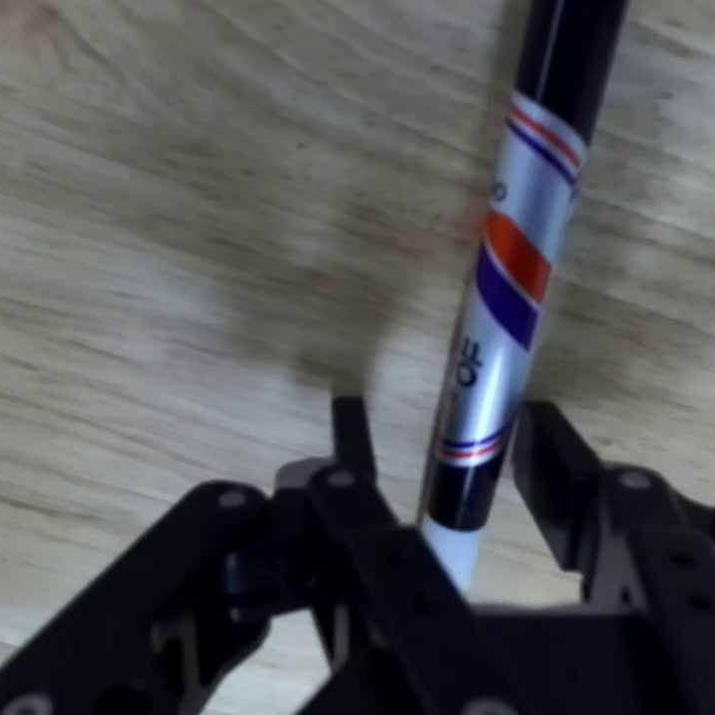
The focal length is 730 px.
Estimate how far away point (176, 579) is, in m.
0.10
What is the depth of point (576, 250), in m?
0.15
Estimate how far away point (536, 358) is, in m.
0.16
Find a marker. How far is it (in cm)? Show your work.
Position in the image: (495, 324)
Edge pixels: (471, 275), (544, 294)
Size in the image = √((544 − 471)² + (294 − 275)²) = 75 px
Actual size ≈ 1.4 cm
Distance from the camera = focal length × actual size ÷ size in the image = 730 × 1.4 ÷ 75 = 13.6 cm
